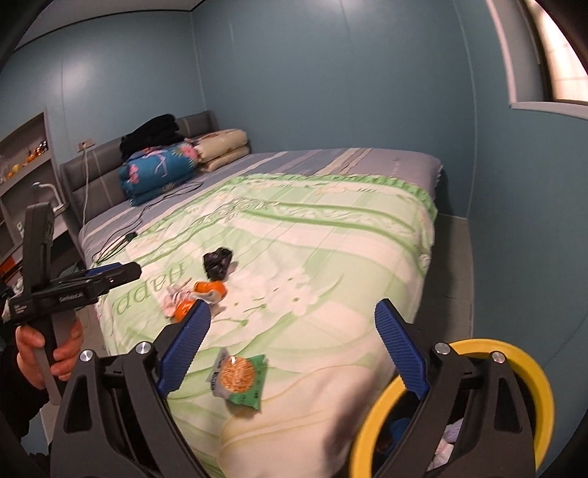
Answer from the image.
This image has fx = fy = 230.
Which sits further from the lens, point (388, 214) or point (321, 356)?
point (388, 214)
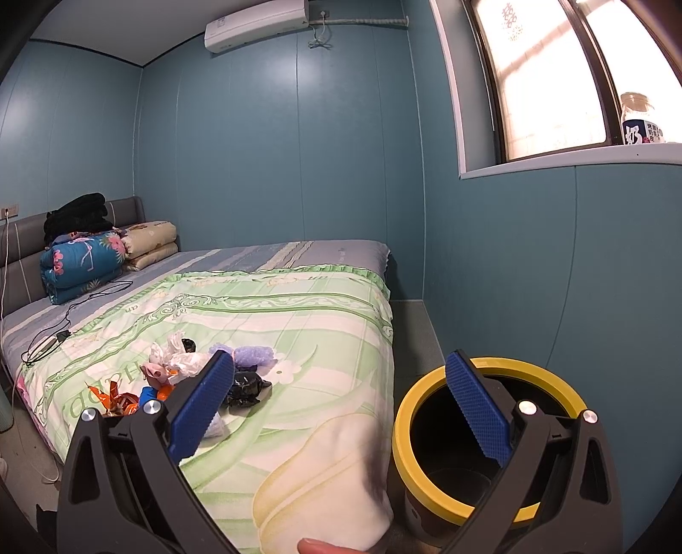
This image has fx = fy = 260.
Which sits further from the lens, point (314, 266) or point (542, 401)?
point (314, 266)
